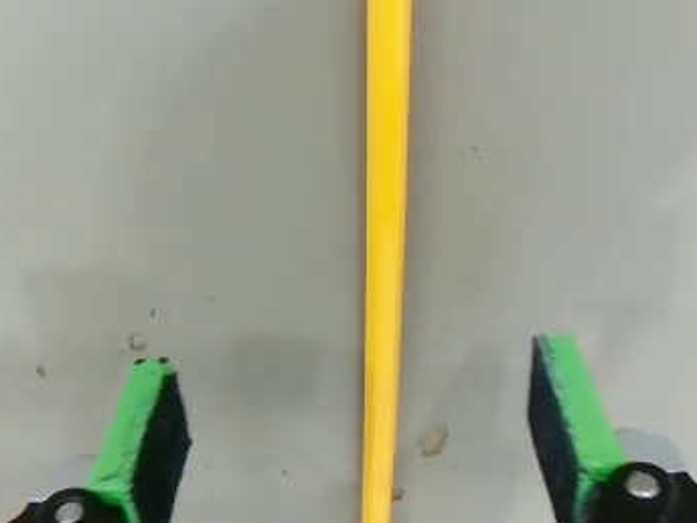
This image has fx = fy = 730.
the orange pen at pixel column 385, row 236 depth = 14.4 cm
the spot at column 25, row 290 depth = 15.0 cm
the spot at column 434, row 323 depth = 16.1 cm
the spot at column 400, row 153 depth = 13.5 cm
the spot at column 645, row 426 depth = 18.7 cm
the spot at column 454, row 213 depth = 14.7 cm
